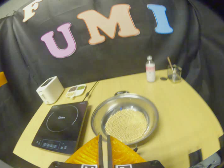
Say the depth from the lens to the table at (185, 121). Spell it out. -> three hundred nineteen millimetres
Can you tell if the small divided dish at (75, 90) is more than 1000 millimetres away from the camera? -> no
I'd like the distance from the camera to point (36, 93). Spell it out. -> eight hundred fifty-six millimetres
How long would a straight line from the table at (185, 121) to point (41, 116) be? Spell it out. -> nine hundred three millimetres
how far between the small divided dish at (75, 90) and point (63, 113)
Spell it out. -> three hundred nineteen millimetres
